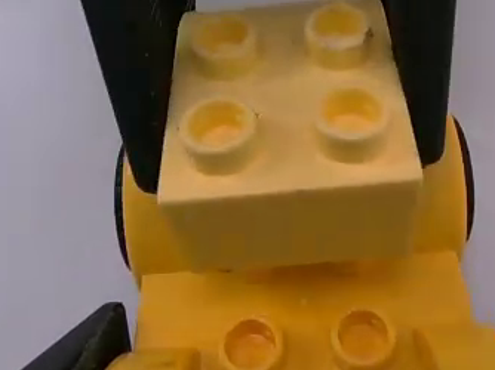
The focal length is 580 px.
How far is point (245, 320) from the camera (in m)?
0.09
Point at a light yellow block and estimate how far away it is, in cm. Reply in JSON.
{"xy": [291, 166], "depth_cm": 7.6}
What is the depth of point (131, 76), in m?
0.08
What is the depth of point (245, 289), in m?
0.09
